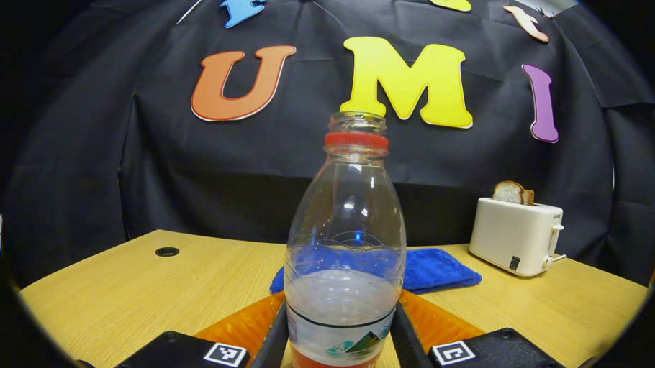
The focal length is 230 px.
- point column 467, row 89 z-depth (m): 0.49
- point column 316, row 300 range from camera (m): 0.09
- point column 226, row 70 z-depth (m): 0.53
